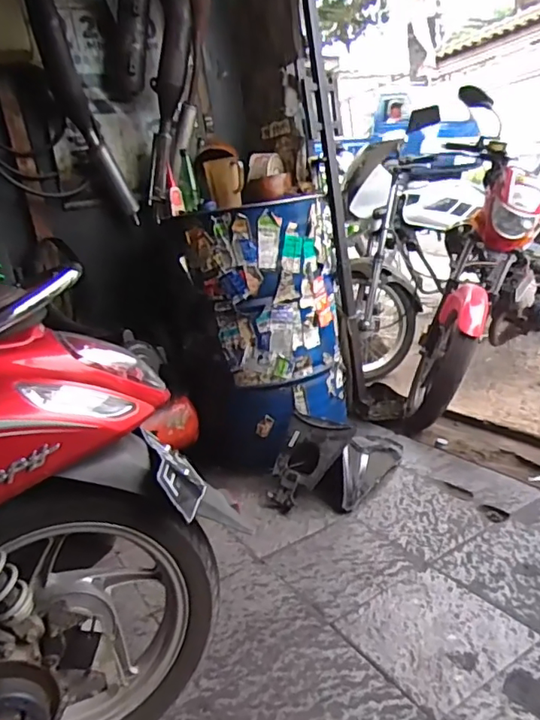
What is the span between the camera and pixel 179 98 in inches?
72.25

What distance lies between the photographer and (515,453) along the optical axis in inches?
70.46

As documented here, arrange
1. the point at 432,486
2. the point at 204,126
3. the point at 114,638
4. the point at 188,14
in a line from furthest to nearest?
the point at 204,126 → the point at 188,14 → the point at 432,486 → the point at 114,638

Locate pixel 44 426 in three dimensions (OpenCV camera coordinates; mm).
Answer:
(-281, 83, 682)

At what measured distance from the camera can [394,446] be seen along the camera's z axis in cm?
182.4

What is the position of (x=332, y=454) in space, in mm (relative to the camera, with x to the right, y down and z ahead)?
(179, 272, 1578)

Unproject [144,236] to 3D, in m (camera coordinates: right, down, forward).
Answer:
(-0.465, -0.457, 2.020)

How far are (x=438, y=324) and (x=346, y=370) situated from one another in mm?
373

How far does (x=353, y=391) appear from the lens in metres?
2.13

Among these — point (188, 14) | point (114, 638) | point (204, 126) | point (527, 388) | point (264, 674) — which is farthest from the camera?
point (527, 388)

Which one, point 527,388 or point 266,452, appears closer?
point 266,452

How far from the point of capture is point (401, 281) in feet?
8.41

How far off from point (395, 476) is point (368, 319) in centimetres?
95.6

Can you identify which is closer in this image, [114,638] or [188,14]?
[114,638]

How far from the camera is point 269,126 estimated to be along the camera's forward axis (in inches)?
81.72

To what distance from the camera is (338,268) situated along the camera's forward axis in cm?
199.7

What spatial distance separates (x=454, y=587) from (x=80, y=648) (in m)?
0.81

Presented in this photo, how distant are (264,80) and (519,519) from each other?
5.638 feet

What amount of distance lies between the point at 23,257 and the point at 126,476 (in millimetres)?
1201

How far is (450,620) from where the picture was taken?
111.3 centimetres

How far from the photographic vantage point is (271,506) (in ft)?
5.36

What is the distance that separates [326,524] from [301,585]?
251 mm

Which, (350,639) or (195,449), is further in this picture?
(195,449)
